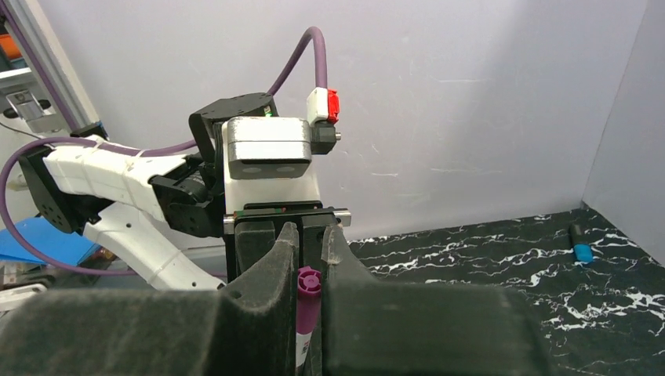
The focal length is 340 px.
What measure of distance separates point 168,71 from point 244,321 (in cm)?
65.8

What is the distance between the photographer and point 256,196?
20.4 centimetres

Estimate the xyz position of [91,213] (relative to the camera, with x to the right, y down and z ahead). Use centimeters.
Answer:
(-30.8, 2.8, 42.9)

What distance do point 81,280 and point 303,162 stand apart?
33.00 inches

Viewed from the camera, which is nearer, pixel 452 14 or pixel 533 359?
pixel 533 359

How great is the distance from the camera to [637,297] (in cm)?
57.0

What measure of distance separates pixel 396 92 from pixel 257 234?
523 mm

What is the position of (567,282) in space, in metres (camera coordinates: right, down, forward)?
(0.426, 0.165, 0.611)

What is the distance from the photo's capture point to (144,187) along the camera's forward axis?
329mm

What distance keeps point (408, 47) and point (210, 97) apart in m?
0.367

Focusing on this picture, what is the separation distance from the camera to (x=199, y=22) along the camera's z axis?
1.820 feet

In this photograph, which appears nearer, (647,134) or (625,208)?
(647,134)

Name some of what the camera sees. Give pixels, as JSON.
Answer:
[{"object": "purple cap", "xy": [309, 284]}]

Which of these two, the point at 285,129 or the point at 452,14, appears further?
the point at 452,14

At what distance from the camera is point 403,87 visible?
2.080 feet

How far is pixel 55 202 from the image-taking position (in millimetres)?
403

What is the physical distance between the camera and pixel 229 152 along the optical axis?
6.50 inches

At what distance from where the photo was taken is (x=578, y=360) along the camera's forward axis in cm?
49.7
